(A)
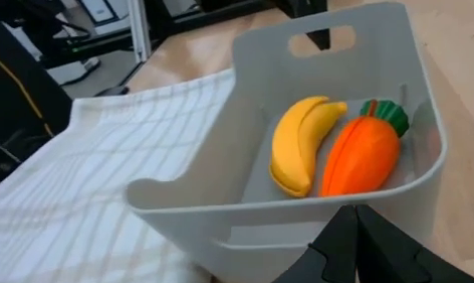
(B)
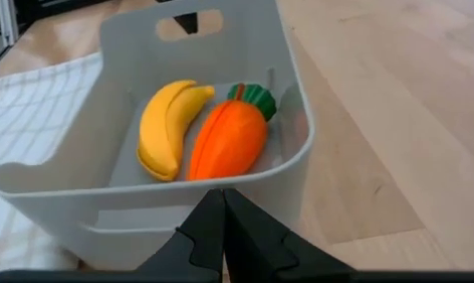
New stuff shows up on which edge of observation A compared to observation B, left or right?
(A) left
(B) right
A
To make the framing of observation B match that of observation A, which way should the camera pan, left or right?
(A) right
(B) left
B
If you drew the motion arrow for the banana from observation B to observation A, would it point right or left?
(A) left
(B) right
B
